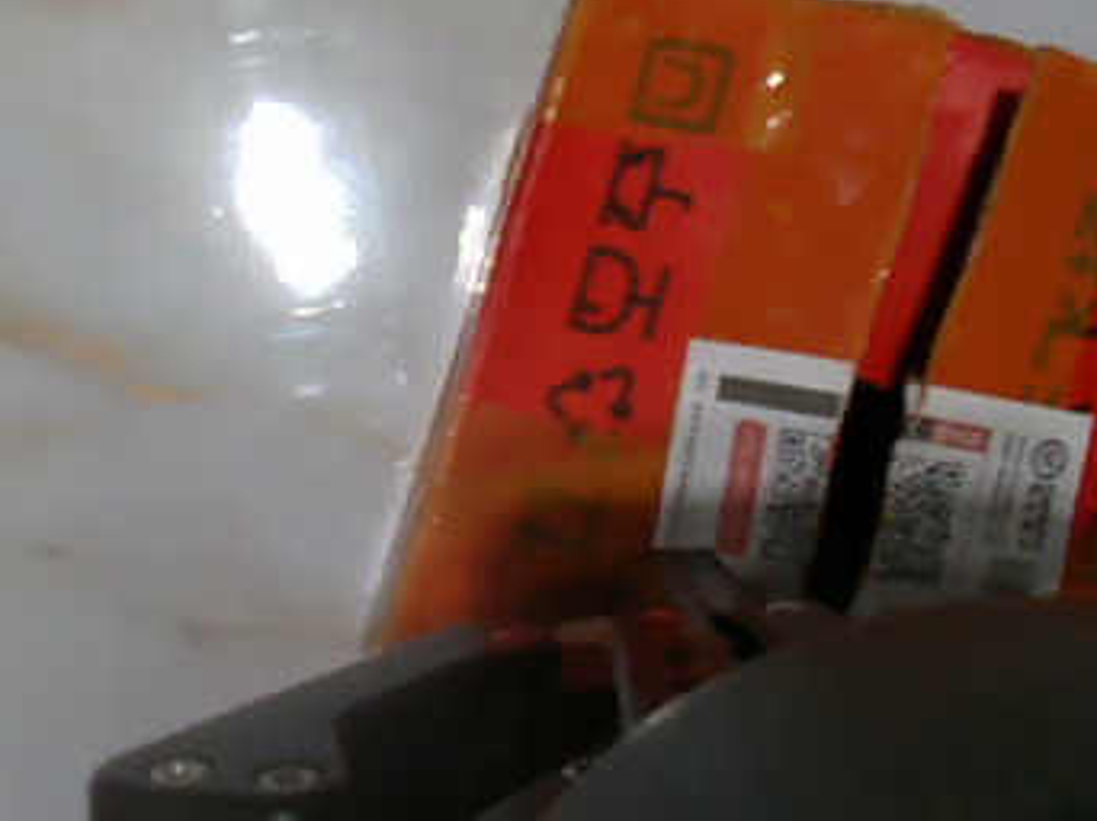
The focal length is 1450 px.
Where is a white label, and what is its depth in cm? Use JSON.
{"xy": [761, 399], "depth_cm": 24.2}
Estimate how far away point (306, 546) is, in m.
0.37
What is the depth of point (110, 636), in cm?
37.0
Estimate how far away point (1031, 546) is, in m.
0.23
